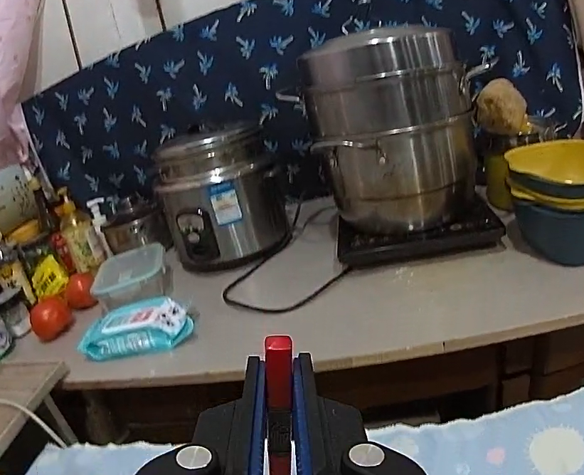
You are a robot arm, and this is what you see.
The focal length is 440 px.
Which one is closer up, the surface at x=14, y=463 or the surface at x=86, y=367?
The surface at x=14, y=463

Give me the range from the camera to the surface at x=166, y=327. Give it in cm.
63.1cm

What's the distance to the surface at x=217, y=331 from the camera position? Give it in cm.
64.7cm

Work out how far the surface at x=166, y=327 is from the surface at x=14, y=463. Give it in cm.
31.2cm

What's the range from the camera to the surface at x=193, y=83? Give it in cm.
99.4cm

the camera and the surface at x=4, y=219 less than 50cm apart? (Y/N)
N

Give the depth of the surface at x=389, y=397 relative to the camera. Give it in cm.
66.5cm

